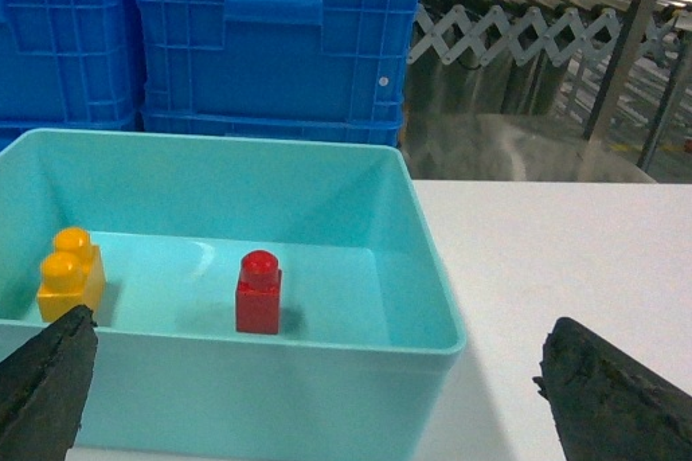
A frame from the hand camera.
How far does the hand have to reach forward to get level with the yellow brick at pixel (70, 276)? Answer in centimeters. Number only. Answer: 20.4
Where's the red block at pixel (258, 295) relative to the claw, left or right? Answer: left
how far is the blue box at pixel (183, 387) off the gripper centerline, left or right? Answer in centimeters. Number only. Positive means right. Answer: -5.5
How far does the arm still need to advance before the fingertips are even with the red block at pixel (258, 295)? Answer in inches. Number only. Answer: 8.2
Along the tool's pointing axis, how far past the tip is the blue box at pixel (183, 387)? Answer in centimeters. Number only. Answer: 10.6
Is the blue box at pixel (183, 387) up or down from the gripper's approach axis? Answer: down
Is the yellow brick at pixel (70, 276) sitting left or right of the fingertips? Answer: left
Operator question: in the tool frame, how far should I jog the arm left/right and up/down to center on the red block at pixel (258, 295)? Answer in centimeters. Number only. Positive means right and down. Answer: -2.3, 16.3
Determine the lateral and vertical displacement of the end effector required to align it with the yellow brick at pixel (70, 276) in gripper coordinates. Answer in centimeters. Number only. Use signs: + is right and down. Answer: -14.6, 14.7
